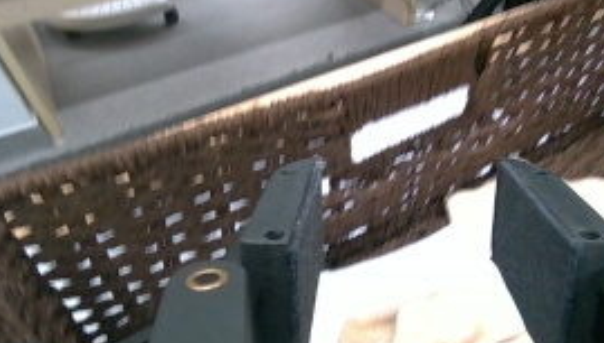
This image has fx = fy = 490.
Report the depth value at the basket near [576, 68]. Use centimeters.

Roughly 28.7cm from the viewpoint.

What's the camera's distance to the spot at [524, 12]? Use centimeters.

That's 24.7cm.

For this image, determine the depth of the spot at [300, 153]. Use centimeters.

The camera is 22.9cm from the spot at [300, 153].

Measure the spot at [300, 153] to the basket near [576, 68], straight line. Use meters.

0.190m

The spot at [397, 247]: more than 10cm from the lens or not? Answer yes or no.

Yes.

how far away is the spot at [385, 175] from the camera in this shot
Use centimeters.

Looks like 26.2cm.

